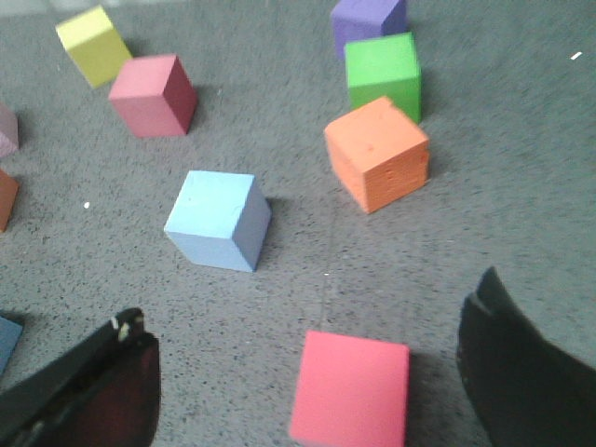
Which side edge of the image is the red cube at pixel (351,389) not nearer to than the plain blue block at pixel (219,221), right or left? -> Left.
If a cloth is pulled across the picture starting from the left edge, which gets covered first: the red cube at pixel (351,389) or the plain blue block at pixel (219,221)? -> The plain blue block.
With scissors working up from the picture's bottom, which of the plain blue block at pixel (219,221) or the red cube at pixel (351,389) do they reach first? -> The red cube.
